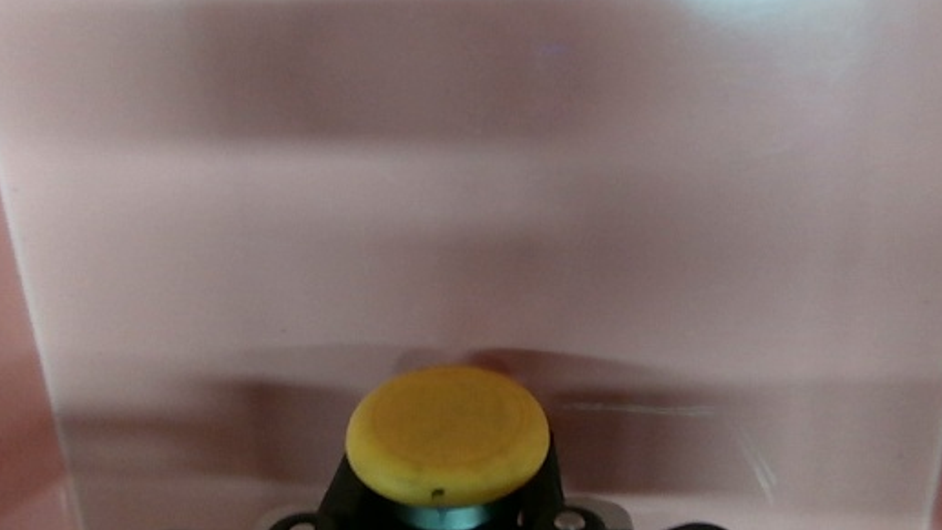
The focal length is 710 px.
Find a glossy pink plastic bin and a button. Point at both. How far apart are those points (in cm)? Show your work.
Glossy pink plastic bin: at (496, 104), depth ≈ 14.6 cm
Button: at (449, 436), depth ≈ 13.7 cm
Difference across the image ≈ 6.7 cm
Depth difference = 14.6 - 13.7 = 0.9 cm
Total distance = sqrt(difference across the image^2 + depth difference^2) = sqrt(6.7^2 + 0.9^2) = 6.8 cm
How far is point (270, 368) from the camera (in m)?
0.17
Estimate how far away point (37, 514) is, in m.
0.18
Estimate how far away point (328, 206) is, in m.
0.16
